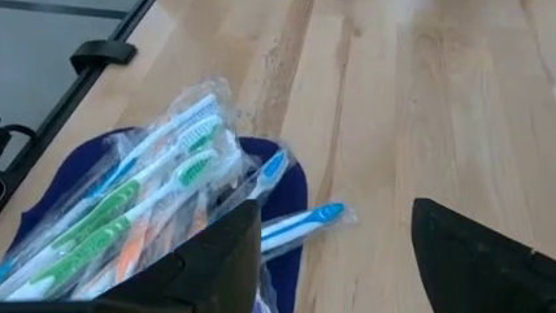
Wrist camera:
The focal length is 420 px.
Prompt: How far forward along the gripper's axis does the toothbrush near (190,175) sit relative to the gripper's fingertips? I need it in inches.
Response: 5.5

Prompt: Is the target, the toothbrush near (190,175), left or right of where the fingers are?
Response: left

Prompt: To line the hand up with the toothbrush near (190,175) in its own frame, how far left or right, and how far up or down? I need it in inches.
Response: left by 2.9 and down by 2.1

